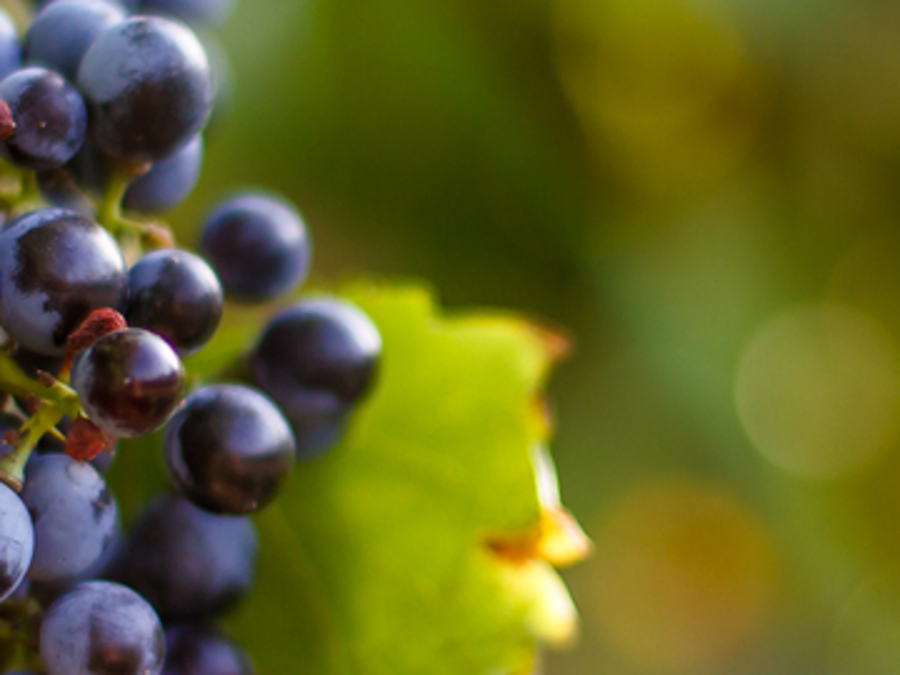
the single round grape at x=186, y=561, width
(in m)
Probably around 0.013 m.
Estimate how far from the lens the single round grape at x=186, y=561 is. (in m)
Roughly 0.161 m.
